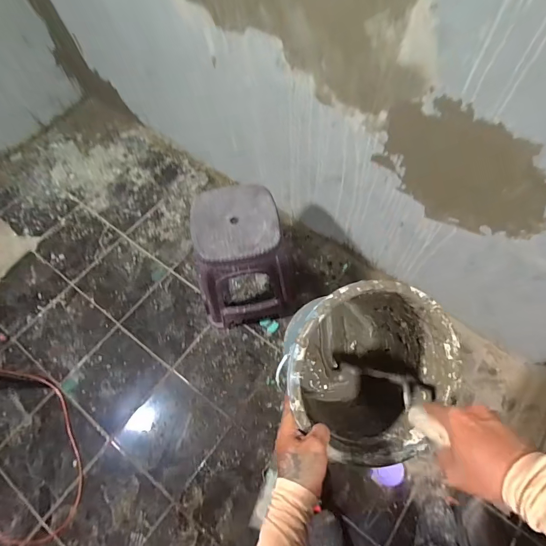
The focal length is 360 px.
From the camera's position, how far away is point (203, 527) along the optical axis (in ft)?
3.855

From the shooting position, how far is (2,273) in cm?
160.9

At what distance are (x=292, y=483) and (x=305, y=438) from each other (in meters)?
0.052

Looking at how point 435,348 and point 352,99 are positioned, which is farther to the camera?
point 352,99

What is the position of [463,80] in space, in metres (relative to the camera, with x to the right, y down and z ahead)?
(0.400, -0.403, 0.760)

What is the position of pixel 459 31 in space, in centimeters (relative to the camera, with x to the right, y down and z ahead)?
(35.8, -46.5, 69.6)

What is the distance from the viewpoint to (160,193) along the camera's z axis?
1806mm

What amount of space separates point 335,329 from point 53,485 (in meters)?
1.218

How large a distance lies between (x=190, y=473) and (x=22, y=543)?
597mm

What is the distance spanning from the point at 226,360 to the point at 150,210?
832 millimetres

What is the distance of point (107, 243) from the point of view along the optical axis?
1.687 m

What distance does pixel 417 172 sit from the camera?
1.019 m

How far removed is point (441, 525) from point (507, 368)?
60.4 cm

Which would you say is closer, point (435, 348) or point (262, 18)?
point (435, 348)

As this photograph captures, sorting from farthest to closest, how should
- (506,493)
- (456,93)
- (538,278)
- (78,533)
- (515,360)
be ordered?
(515,360), (78,533), (538,278), (456,93), (506,493)

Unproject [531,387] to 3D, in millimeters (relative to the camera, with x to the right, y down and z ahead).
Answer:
(911, 404, 1275)

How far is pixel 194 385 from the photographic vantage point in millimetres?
1374

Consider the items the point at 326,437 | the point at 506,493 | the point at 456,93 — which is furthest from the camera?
the point at 456,93

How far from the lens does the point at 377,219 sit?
1.301 meters

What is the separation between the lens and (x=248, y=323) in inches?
57.84

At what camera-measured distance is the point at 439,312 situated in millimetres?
515

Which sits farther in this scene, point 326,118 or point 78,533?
point 78,533

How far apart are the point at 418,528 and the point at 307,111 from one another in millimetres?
1330
